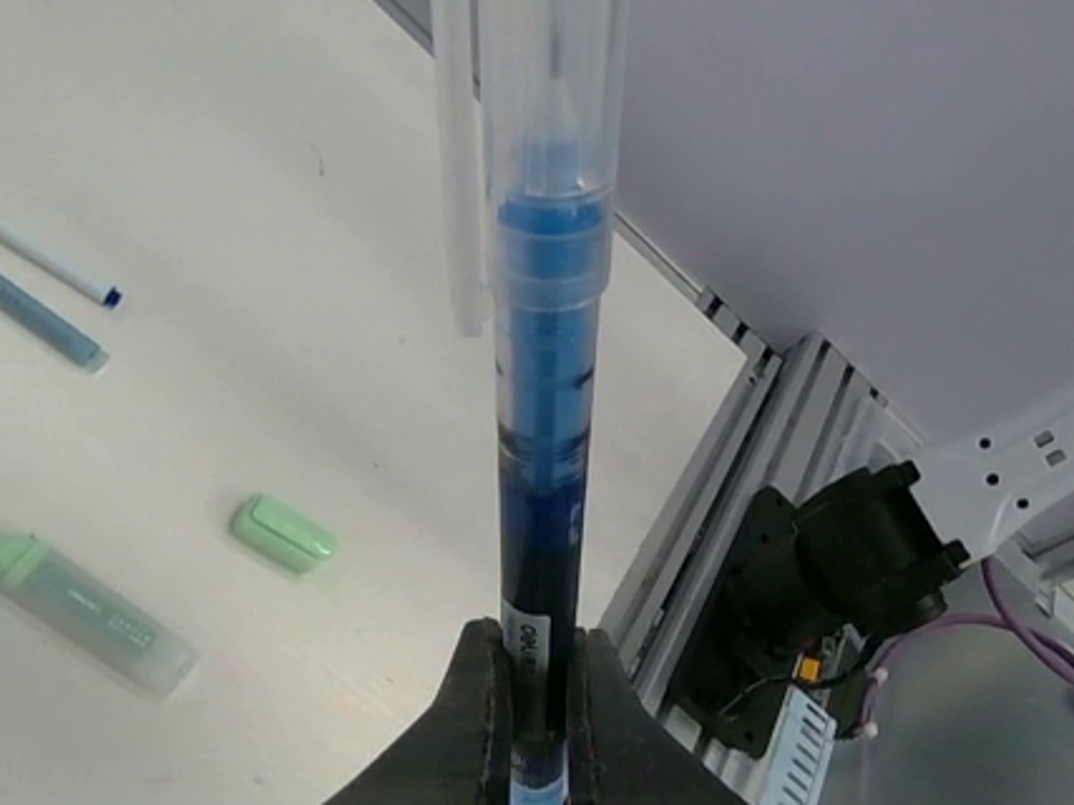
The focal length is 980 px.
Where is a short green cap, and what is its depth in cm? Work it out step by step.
Pixel: (280, 532)
Opposite edges: (238, 505), (324, 562)
Span in the image = sqrt((324 - 238)^2 + (562 - 505)^2) = 103 px
Physical span: about 4.7 cm
Distance = focal length * physical span / span in the image = 980 * 4.7 / 103 = 44.7 cm
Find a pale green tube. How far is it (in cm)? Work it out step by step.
Pixel: (79, 612)
Opposite edges: (55, 629), (91, 577)
Span in the image = sqrt((91 - 55)^2 + (629 - 577)^2) = 63 px
Physical span: about 2.4 cm
Distance = focal length * physical span / span in the image = 980 * 2.4 / 63 = 37.3 cm
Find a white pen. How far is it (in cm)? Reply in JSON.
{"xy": [21, 240], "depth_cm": 44.8}
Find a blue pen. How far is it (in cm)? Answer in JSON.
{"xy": [539, 396], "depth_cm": 9.5}
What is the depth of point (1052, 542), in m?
0.863
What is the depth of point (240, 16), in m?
0.609
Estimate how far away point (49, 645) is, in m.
0.384
